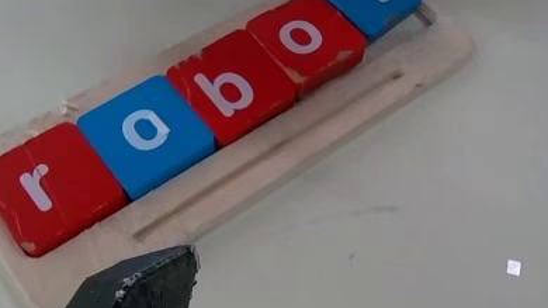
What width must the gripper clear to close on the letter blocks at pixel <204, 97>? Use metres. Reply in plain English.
The span of the letter blocks at pixel <204, 97> from edge to edge is 0.030 metres.

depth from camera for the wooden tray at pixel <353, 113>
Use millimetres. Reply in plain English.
From where the picture was taken, the wooden tray at pixel <353, 113> is about 182 millimetres away.

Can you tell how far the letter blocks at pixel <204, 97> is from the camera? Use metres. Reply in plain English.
The depth of the letter blocks at pixel <204, 97> is 0.167 metres.

